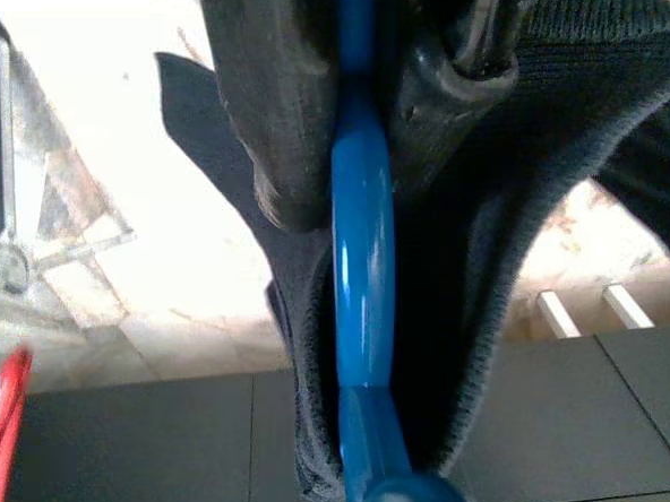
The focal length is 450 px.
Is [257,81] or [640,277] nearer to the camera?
[257,81]

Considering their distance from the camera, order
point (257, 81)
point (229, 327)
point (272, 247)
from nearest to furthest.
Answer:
point (257, 81), point (272, 247), point (229, 327)

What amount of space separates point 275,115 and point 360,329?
3.3 cm

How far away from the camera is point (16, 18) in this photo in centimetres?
66.3

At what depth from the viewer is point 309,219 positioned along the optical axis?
0.270 ft

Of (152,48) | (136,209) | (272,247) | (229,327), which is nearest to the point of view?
(272,247)

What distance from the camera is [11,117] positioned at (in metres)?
0.678

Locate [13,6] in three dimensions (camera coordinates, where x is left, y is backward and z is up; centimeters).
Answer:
(47.0, -65.4, 35.8)

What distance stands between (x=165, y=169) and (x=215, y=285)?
0.331m

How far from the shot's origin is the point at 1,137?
24.38 inches

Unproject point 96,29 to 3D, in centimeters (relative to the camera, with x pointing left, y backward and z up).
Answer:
(36.4, -68.3, 33.8)

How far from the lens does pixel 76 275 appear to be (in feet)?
3.330

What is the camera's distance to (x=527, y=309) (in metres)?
1.251

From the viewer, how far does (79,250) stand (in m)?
0.966

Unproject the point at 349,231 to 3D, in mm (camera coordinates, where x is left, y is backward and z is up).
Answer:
(-2, -64, 3)

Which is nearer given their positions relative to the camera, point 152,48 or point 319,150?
point 319,150

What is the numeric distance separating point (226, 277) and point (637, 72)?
1.036 m

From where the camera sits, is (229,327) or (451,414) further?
(229,327)

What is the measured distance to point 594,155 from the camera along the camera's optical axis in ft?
0.261

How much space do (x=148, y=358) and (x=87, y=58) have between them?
0.814 metres

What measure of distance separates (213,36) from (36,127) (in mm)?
893

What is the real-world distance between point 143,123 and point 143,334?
60.3cm

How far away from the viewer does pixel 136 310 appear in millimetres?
1110
